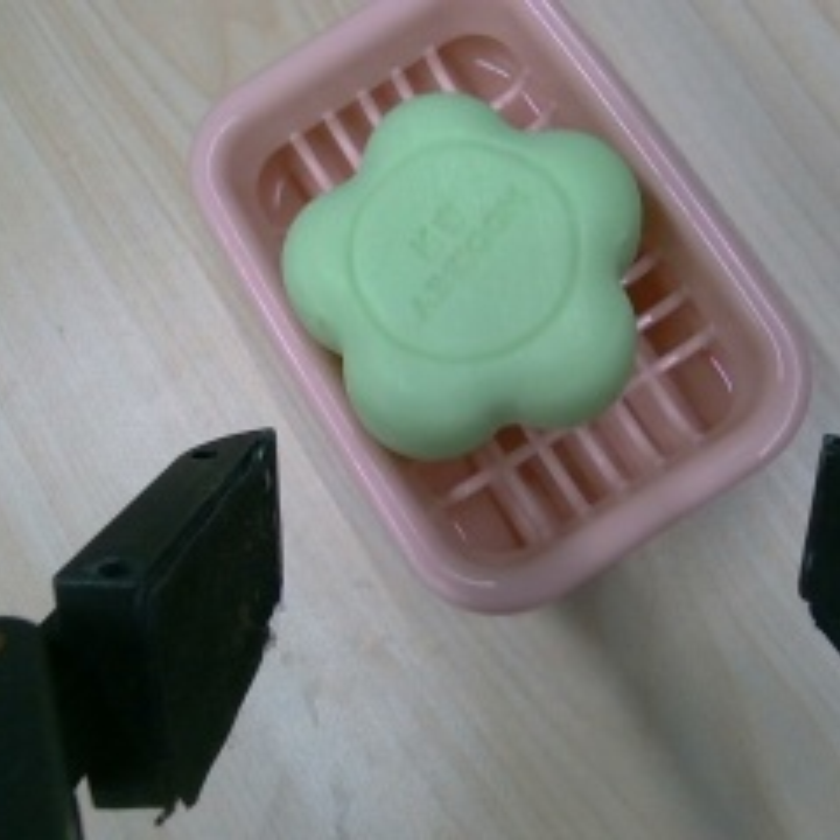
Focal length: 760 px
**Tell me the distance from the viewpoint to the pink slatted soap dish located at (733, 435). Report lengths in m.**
Looks like 0.140m.

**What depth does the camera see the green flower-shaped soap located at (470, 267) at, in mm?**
Approximately 127mm.

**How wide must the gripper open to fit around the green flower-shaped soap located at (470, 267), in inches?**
Approximately 2.4in.

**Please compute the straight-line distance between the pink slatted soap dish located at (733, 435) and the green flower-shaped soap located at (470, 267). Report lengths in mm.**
About 58mm, straight-line.

